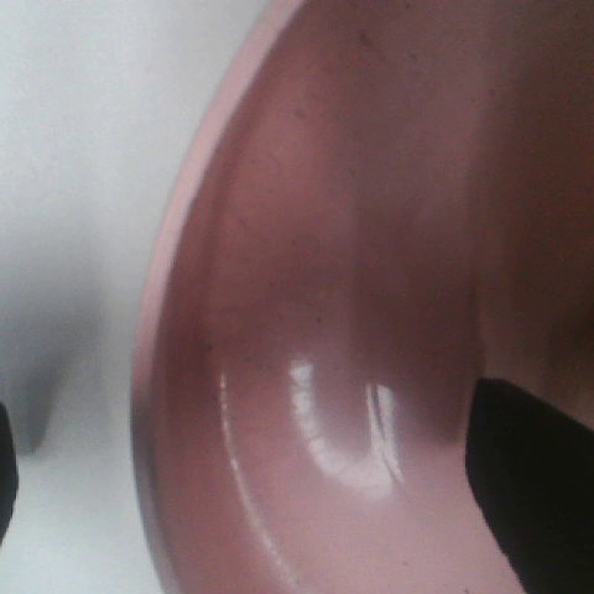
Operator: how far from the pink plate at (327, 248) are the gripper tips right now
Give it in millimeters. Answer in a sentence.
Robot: Measured at the fingertips, my distance to the pink plate at (327, 248) is 41 millimetres.
